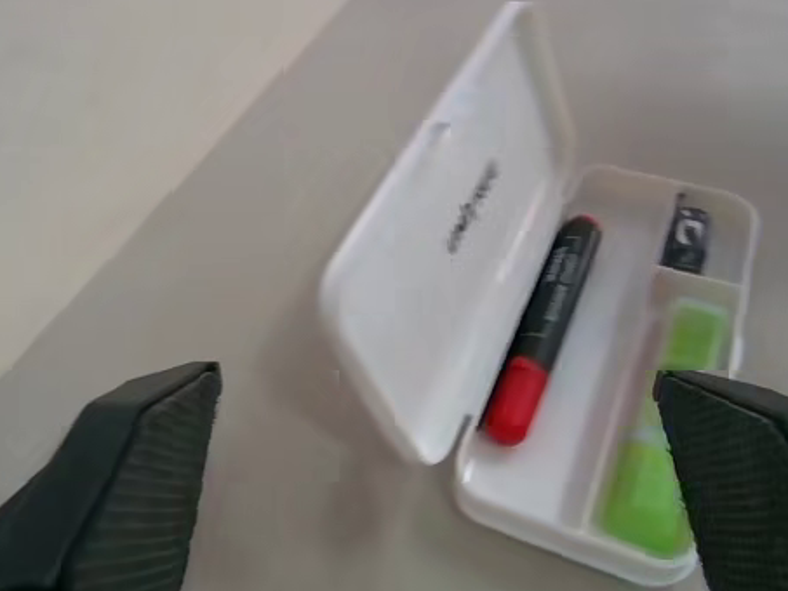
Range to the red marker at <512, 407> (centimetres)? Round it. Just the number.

24

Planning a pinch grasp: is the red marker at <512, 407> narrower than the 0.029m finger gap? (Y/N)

Y

